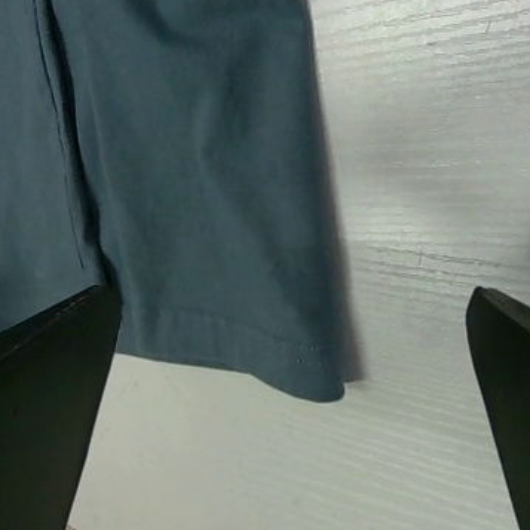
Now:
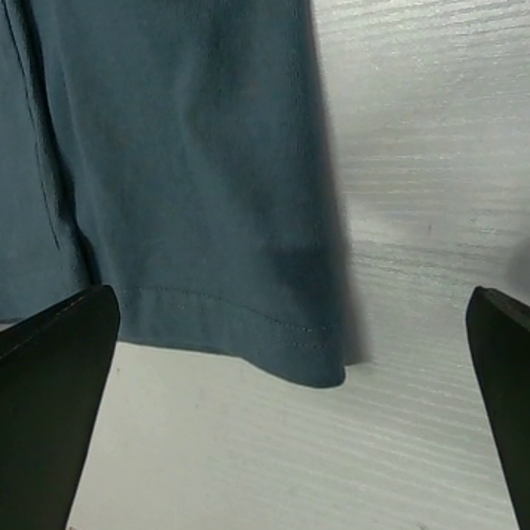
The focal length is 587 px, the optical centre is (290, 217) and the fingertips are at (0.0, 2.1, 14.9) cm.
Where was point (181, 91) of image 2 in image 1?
[199, 131]
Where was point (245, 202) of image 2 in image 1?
[255, 231]
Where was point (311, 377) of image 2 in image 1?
[313, 393]
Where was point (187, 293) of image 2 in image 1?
[202, 313]
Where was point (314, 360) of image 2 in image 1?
[316, 377]
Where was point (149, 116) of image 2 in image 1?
[169, 152]
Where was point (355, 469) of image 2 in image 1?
[354, 480]
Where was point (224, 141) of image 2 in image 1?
[237, 176]
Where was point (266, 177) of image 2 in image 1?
[274, 208]
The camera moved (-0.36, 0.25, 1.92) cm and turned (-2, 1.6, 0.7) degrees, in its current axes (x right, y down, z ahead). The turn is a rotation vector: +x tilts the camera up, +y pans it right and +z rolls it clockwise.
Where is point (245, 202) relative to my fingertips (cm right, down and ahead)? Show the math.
In image 1: (255, 231)
Lens distortion: small
Without the rotation = (255, 231) rotated by (2, -1.6, -0.7) degrees = (239, 211)
Disparity in y = 211 - 202 = 9 px, too small to triangulate
Estimated depth: about 18.2 cm
Right of the camera = (x - centre x) * depth / focal length = (245 - 290) * 18.2 / 587 = -1.4 cm
Down from the camera = (y - centre y) * depth / focal length = (202 - 217) * 18.2 / 587 = -0.5 cm
From the fingertips = (right, down, depth) - fingertips = (-1.4, -0.5, 18.2) - (0.0, 2.1, 14.9) = (-1.4, -2.6, 3.3) cm
Would the fingertips close on that exact spot? no
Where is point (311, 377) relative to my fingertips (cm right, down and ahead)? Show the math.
In image 1: (313, 393)
Lens distortion: small, but the point shifts too little to triangulate reliably
Estimated depth: about 18.4 cm
Right of the camera = (x - centre x) * depth / focal length = (311 - 290) * 18.4 / 587 = 0.7 cm
Down from the camera = (y - centre y) * depth / focal length = (377 - 217) * 18.4 / 587 = 5.0 cm
From the fingertips = (right, down, depth) - fingertips = (0.7, 5.0, 18.4) - (0.0, 2.1, 14.9) = (0.7, 2.9, 3.5) cm
Would the fingertips close on that exact spot? no
